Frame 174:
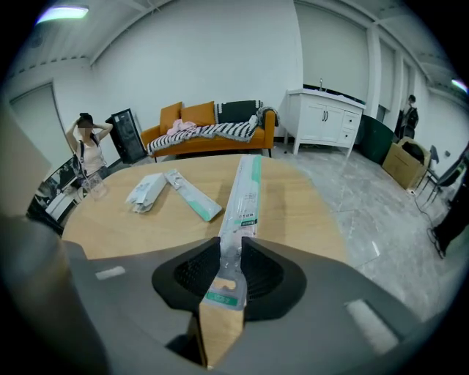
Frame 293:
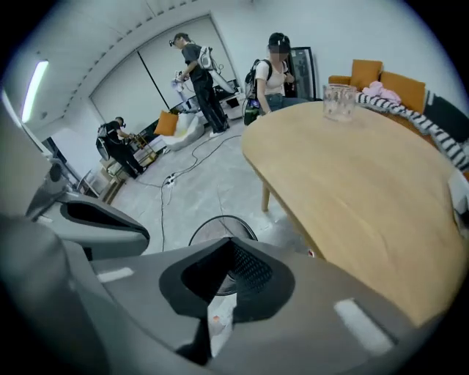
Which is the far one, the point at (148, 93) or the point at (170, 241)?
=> point at (148, 93)
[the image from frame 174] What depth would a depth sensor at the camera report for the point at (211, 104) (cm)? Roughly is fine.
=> 137
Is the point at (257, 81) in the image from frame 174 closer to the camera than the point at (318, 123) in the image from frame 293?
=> No
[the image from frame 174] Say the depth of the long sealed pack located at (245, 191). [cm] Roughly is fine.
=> 15
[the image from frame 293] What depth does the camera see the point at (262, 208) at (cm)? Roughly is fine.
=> 59
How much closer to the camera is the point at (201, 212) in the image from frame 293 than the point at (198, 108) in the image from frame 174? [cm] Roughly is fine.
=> 59
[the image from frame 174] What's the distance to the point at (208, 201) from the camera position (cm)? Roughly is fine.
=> 24
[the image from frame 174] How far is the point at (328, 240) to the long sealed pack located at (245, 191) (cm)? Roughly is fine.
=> 17
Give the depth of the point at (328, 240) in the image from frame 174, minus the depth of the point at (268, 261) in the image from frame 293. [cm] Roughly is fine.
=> 8
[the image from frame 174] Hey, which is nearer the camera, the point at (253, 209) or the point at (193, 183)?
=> point at (253, 209)
